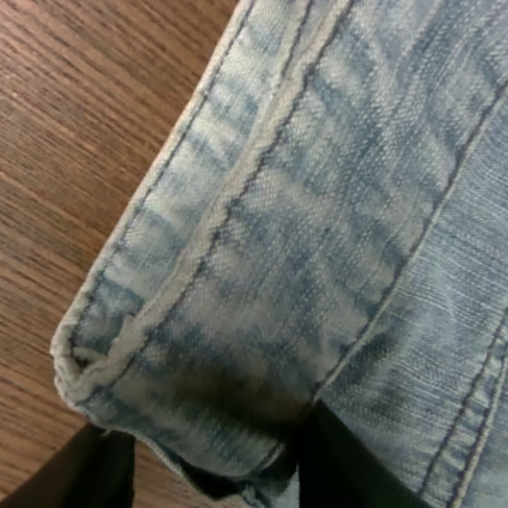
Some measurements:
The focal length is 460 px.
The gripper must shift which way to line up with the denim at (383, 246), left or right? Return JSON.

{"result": "right"}

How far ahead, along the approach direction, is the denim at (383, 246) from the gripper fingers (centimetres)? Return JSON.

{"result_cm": 2.4}

